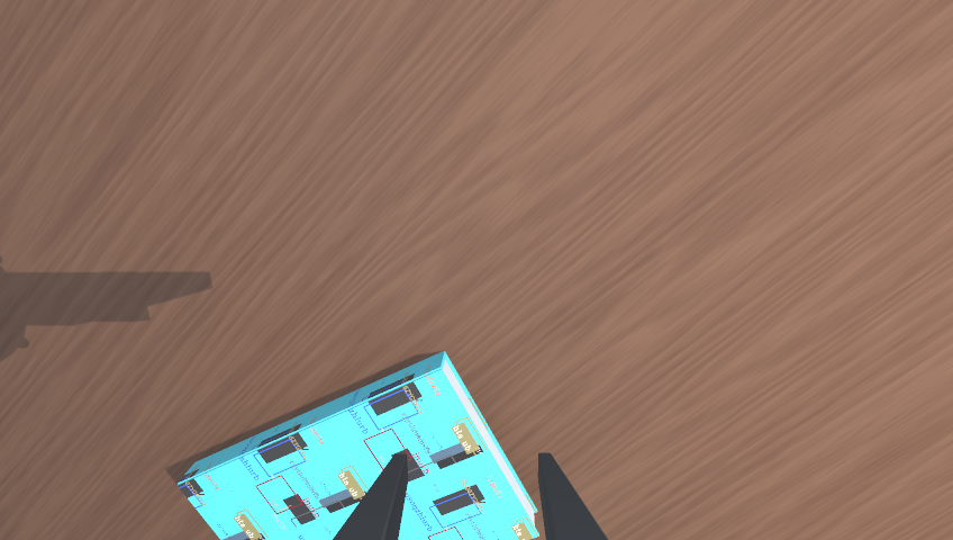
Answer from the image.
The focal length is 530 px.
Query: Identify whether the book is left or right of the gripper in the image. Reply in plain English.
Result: In this image, the book sits on the gripper's left.
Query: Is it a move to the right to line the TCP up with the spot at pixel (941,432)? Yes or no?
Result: Yes
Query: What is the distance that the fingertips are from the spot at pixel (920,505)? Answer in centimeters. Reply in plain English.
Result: Distance from the claw tips to the spot at pixel (920,505) is estimated at 34 centimetres.
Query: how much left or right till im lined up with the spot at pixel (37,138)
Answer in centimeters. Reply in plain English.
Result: The side-to-side move that centers the gripper on the spot at pixel (37,138) is 22 centimetres left.
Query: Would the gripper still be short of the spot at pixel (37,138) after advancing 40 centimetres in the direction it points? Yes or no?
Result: No
